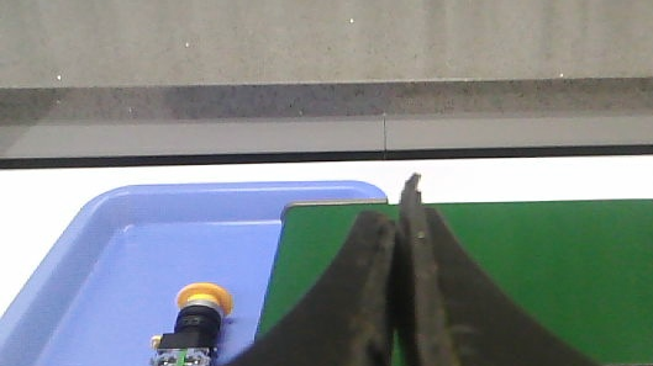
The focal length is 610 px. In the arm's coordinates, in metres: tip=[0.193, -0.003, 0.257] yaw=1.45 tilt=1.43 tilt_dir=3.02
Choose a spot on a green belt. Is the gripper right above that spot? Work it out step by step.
Green belt: at (593, 272)
Going straight down, the gripper lands: below the image
Error right in the image ~ 0.131 m
Error up in the image ~ 0.204 m
Image right, in the arm's axes = (cos(yaw), sin(yaw)) = (cos(1.45), sin(1.45)) = (0.121, 0.993)
Image up, in the arm's axes = (-sin(yaw), cos(yaw)) = (-0.993, 0.121)
Move = error right * image right + error up * image up = 0.131 * (0.121, 0.993) + 0.204 * (-0.993, 0.121) = (-0.187, 0.155) m
Target = tip + move = (0.193, -0.003) + (-0.187, 0.155) = (0.006, 0.152) m
Length of the move = sqrt((-0.187)**2 + 0.155**2) = 0.243 m
Lined up (within 0.02 m)? 0.243 >= 0.02, so no
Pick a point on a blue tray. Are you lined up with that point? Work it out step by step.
Blue tray: at (74, 286)
Going straight down, the gripper lands: below the image
Error right in the image ~ -0.232 m
Error up in the image ~ 0.256 m
Image right, in the arm's axes = (cos(yaw), sin(yaw)) = (cos(1.45), sin(1.45)) = (0.121, 0.993)
Image up, in the arm's axes = (-sin(yaw), cos(yaw)) = (-0.993, 0.121)
Move = error right * image right + error up * image up = -0.232 * (0.121, 0.993) + 0.256 * (-0.993, 0.121) = (-0.282, -0.199) m
Target = tip + move = (0.193, -0.003) + (-0.282, -0.199) = (-0.089, -0.202) m
Length of the move = sqrt((-0.282)**2 + (-0.199)**2) = 0.345 m
Lined up (within 0.02 m)? 0.345 >= 0.02, so no
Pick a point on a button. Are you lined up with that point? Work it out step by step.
Button: at (189, 338)
Going straight down, the gripper lands: below the image
Error right in the image ~ -0.122 m
Error up in the image ~ 0.184 m
Image right, in the arm's axes = (cos(yaw), sin(yaw)) = (cos(1.45), sin(1.45)) = (0.121, 0.993)
Image up, in the arm's axes = (-sin(yaw), cos(yaw)) = (-0.993, 0.121)
Move = error right * image right + error up * image up = -0.122 * (0.121, 0.993) + 0.184 * (-0.993, 0.121) = (-0.197, -0.099) m
Target = tip + move = (0.193, -0.003) + (-0.197, -0.099) = (-0.004, -0.102) m
Length of the move = sqrt((-0.197)**2 + (-0.099)**2) = 0.220 m
Lined up (within 0.02 m)? 0.220 >= 0.02, so no
